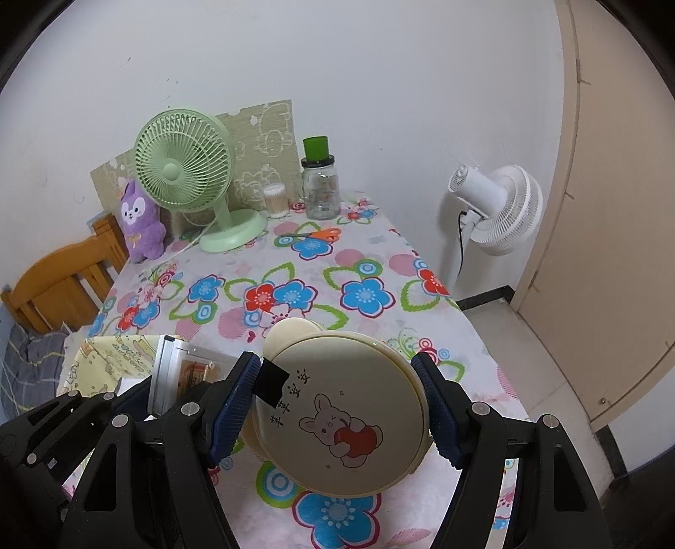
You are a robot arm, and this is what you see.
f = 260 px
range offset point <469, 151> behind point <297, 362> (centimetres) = 57.3
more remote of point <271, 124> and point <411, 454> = point <271, 124>
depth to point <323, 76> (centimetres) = 46.8
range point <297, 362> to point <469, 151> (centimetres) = 86.7
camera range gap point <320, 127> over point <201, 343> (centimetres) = 21.9
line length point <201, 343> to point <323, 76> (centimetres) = 62.7
